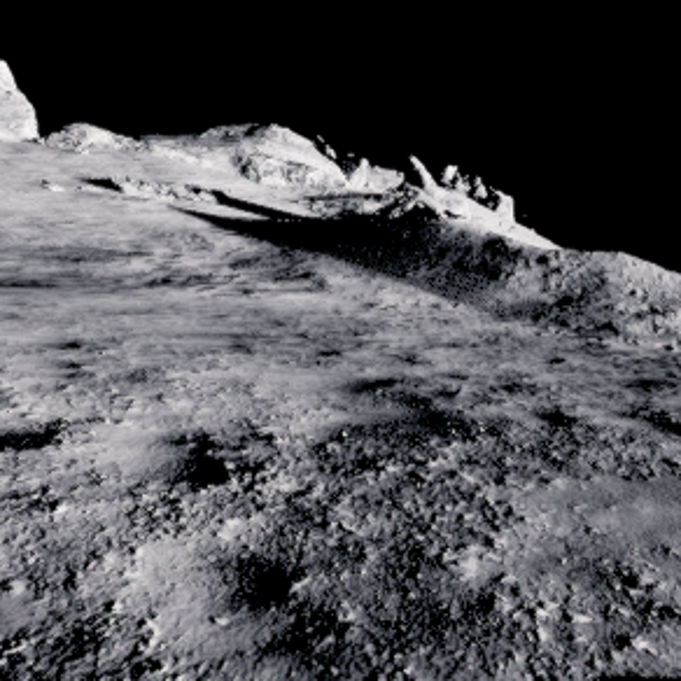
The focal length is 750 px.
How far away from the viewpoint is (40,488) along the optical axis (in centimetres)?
362

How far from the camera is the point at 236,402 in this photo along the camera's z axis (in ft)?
19.3

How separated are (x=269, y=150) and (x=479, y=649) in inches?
2159

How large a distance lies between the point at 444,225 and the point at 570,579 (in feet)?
97.2

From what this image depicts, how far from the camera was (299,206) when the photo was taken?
154 feet

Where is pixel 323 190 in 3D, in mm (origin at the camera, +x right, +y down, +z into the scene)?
(-978, -10441, 52119)

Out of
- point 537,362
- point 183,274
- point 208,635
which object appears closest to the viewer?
point 208,635

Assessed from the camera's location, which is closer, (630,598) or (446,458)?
(630,598)

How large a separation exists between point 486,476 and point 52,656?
267 cm

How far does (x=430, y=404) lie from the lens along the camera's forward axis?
6.46 meters

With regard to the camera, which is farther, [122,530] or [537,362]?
[537,362]

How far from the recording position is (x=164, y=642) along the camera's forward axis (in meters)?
2.43

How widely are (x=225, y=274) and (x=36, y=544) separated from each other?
70.2 ft

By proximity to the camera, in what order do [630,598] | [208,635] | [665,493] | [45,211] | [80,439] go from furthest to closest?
[45,211]
[80,439]
[665,493]
[630,598]
[208,635]

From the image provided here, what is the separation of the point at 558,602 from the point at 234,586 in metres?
1.22

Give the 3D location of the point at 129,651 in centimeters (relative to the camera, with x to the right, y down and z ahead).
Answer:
(-63, 95, 236)

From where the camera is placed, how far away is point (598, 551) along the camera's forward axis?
3.25 meters

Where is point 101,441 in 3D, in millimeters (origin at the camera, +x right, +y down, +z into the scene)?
(-1343, 582, 4445)

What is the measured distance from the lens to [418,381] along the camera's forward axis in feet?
25.7

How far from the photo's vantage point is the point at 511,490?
13.4 ft

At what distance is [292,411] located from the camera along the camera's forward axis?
19.1 ft

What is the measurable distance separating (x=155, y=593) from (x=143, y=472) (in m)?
1.34
